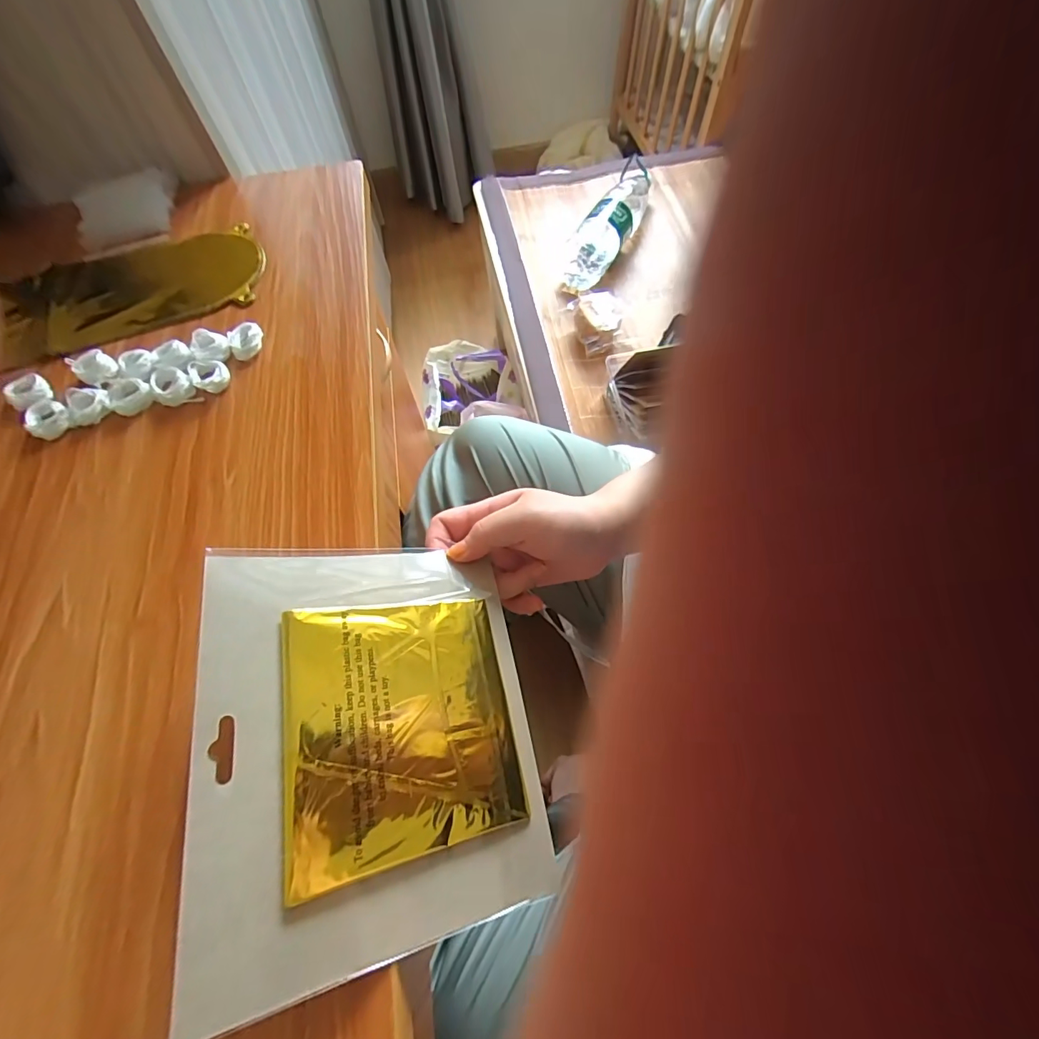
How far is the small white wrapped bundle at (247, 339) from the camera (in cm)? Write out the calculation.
Endpoints: (245, 321), (244, 362)
True size ≈ 3.3 cm
Apparent size = √((245 − 244)² + (362 − 321)²) = 41 px
Focal length ≈ 470 px
Distance = focal length × true size ÷ apparent size = 470 × 3.3 ÷ 41 = 37.8 cm
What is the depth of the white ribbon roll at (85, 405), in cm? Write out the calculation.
Endpoints: (65, 405), (109, 405)
True size ≈ 3.3 cm
Apparent size = 109 − 65 = 44 px
Distance = focal length × true size ÷ apparent size = 470 × 3.3 ÷ 44 = 35.2 cm
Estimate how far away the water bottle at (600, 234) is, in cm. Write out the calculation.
Endpoints: (648, 174), (560, 290)
True size ≈ 29.3 cm
Apparent size = √((648 − 560)² + (290 − 174)²) = 146 px
Distance = focal length × true size ÷ apparent size = 470 × 29.3 ÷ 146 = 94.3 cm
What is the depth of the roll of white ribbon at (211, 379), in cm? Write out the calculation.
Endpoints: (188, 374), (230, 374)
True size ≈ 3.3 cm
Apparent size = 230 − 188 = 42 px
Distance = focal length × true size ÷ apparent size = 470 × 3.3 ÷ 42 = 36.9 cm
